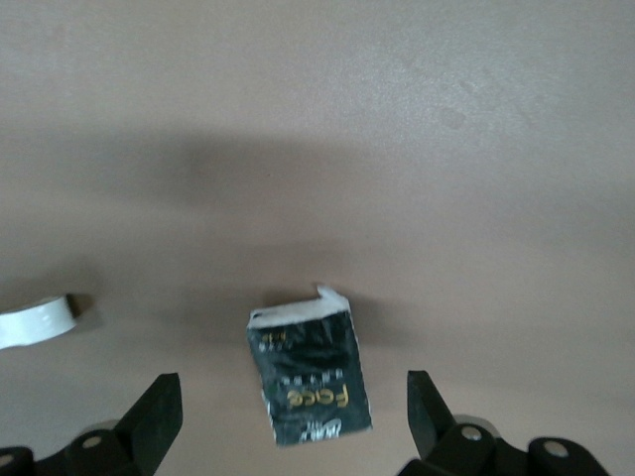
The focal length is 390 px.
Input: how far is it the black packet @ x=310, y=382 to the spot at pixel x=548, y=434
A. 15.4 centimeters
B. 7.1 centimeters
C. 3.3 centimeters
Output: A.
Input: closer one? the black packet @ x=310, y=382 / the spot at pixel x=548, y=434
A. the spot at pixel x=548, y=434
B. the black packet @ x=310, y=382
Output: B.
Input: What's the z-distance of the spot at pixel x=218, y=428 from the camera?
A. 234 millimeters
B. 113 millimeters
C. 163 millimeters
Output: A.
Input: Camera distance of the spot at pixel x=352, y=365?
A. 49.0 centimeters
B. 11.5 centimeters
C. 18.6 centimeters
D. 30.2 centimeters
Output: C.
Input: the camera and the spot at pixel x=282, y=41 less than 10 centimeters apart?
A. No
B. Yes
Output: A.
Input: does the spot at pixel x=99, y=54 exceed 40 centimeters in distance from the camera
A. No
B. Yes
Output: A.
